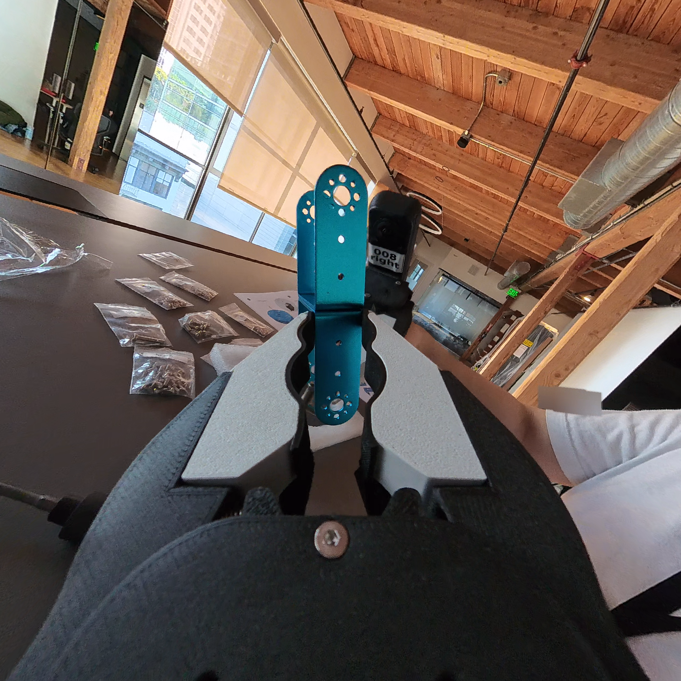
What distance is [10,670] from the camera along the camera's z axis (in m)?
0.080

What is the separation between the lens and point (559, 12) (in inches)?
81.54

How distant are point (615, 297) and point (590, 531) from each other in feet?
8.500

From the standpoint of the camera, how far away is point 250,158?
3763 millimetres

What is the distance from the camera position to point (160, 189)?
11.127 feet

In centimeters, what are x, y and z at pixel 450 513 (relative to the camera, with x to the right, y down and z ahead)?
(2.2, 3.5, 5.8)

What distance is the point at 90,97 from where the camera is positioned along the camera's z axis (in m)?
2.965

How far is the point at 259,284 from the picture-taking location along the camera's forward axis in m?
0.526

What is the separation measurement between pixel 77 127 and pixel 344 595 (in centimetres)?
479.5

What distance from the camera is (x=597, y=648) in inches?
1.63

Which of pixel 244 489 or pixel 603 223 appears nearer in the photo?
pixel 244 489

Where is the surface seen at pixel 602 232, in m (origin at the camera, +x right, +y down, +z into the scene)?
(3.220, -1.326, 3.507)

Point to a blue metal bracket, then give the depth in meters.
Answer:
(339, 265), 0.132 meters

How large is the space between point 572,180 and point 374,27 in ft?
9.182

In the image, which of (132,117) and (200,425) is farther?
(132,117)

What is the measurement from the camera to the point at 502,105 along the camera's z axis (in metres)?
3.184

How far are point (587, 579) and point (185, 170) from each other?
4.442m

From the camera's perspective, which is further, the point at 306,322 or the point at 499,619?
the point at 306,322
